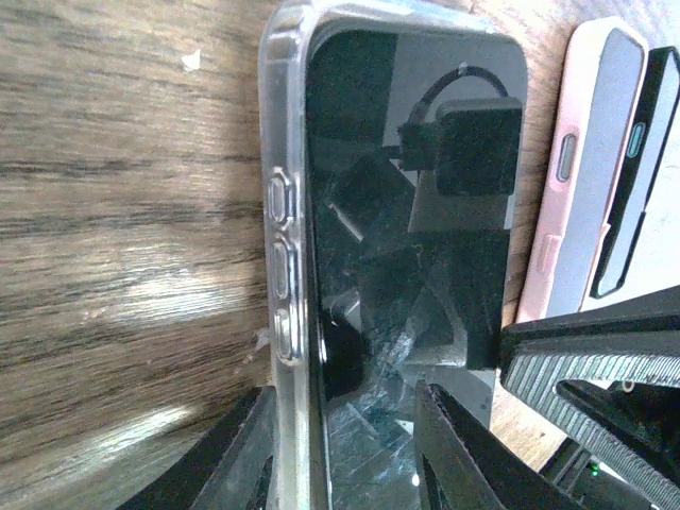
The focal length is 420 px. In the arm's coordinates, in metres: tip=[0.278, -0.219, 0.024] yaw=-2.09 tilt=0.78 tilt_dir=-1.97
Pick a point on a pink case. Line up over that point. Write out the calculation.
Pink case: at (587, 43)
Where the gripper would land: (331, 399)
Error right in the image ≈ 0.138 m
Error up in the image ≈ 0.087 m
Image right, in the arm's axes = (cos(yaw), sin(yaw)) = (cos(-2.09), sin(-2.09)) = (-0.496, -0.868)
Image up, in the arm's axes = (-sin(yaw), cos(yaw)) = (0.868, -0.496)
Move = error right × image right + error up × image up = 0.138 × (-0.496, -0.868) + 0.087 × (0.868, -0.496) = (0.007, -0.163) m
Goal = tip + move = (0.278, -0.219) + (0.007, -0.163) = (0.285, -0.382) m
Distance to move = √(0.007² + (-0.163)²) = 0.163 m
Lined up already (within 0.02 m)? 0.163 ≥ 0.02, so no
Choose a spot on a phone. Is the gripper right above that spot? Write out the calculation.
Phone: at (606, 61)
Where the gripper would land: (331, 399)
Error right in the image ≈ 0.148 m
Error up in the image ≈ 0.081 m
Image right, in the arm's axes = (cos(yaw), sin(yaw)) = (cos(-2.09), sin(-2.09)) = (-0.496, -0.868)
Image up, in the arm's axes = (-sin(yaw), cos(yaw)) = (0.868, -0.496)
Move = error right × image right + error up × image up = 0.148 × (-0.496, -0.868) + 0.081 × (0.868, -0.496) = (-0.003, -0.169) m
Goal = tip + move = (0.278, -0.219) + (-0.003, -0.169) = (0.275, -0.388) m
Distance to move = √((-0.003)² + (-0.169)²) = 0.169 m
Lined up (within 0.02 m)? 0.169 ≥ 0.02, so no
